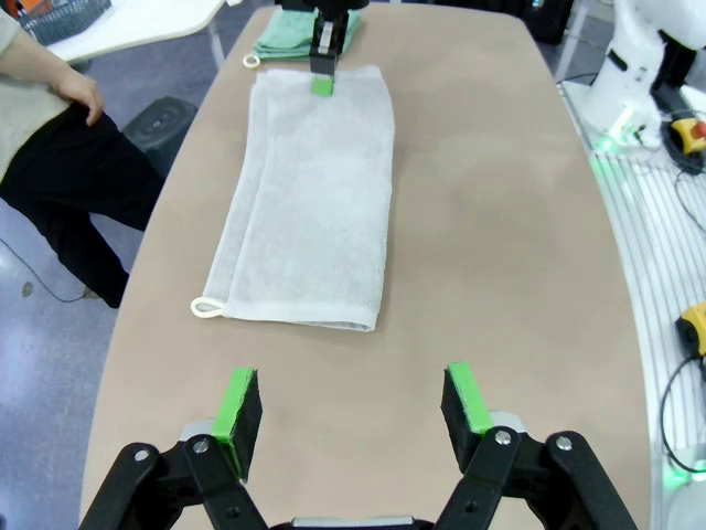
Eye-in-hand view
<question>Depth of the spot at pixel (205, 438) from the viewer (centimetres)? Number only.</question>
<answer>9.4</answer>
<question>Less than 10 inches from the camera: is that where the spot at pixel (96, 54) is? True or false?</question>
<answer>False.</answer>
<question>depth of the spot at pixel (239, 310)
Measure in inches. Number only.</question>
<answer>15.7</answer>
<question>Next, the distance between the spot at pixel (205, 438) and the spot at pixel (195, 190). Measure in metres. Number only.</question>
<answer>0.447</answer>
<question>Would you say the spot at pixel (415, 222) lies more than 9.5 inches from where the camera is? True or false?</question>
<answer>True.</answer>
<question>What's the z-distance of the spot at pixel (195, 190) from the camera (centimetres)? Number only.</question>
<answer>48.3</answer>
